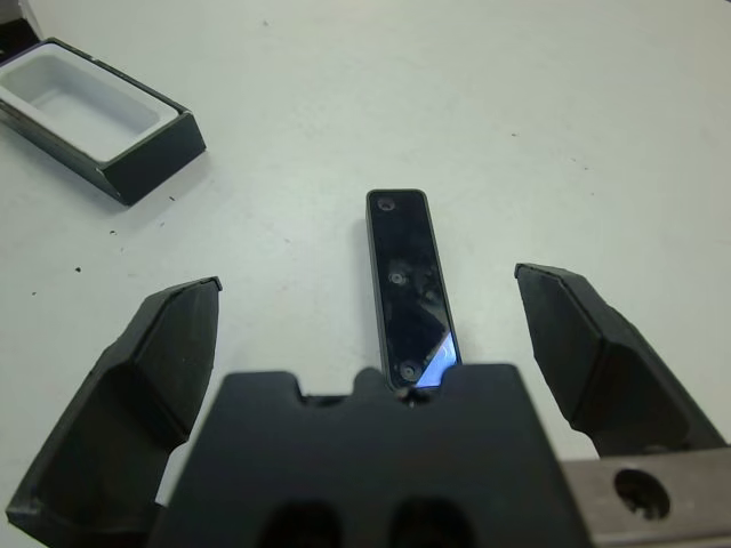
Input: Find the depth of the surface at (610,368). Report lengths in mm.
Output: 75 millimeters or so.
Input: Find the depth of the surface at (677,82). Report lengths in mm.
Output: 260 millimeters or so.
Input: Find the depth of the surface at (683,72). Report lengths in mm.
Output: 270 millimeters or so.
